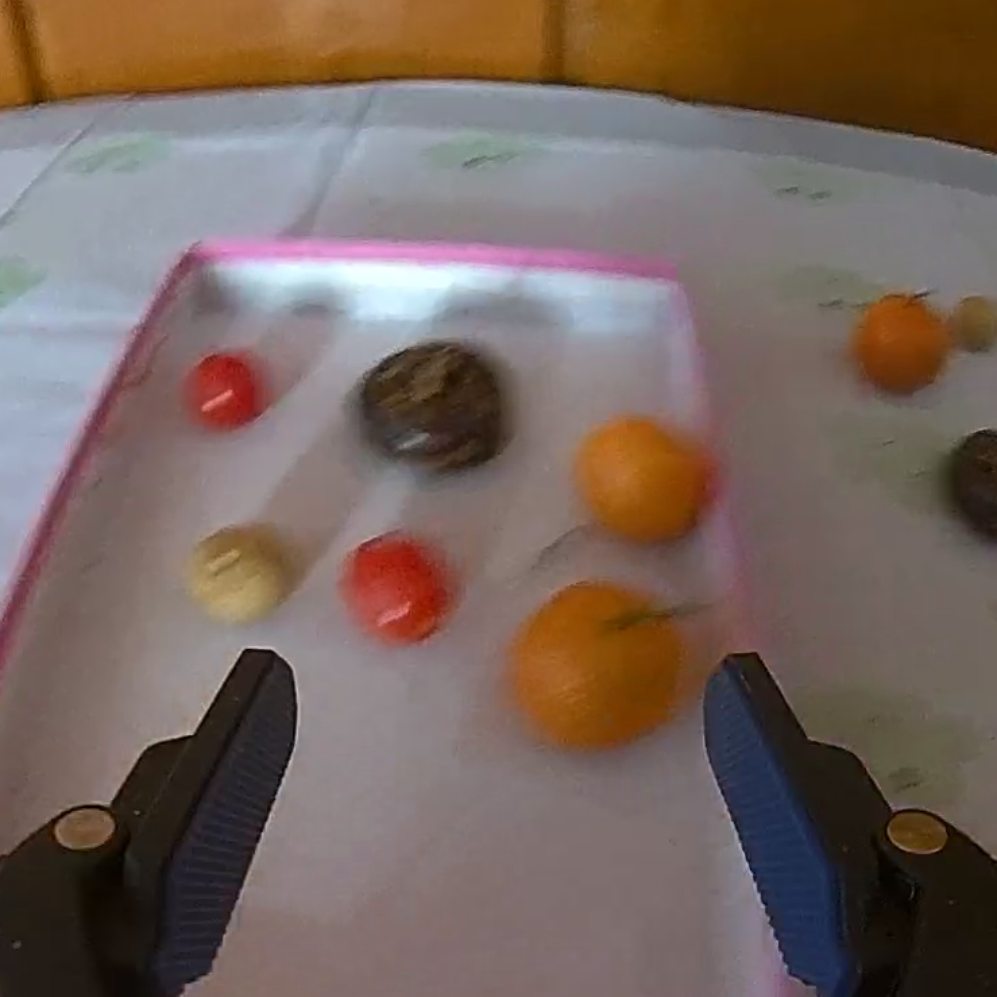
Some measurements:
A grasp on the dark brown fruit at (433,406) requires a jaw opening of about 4.8 cm.
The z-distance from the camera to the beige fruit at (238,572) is 20.6 cm.
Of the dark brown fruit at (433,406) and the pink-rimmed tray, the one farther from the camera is the pink-rimmed tray.
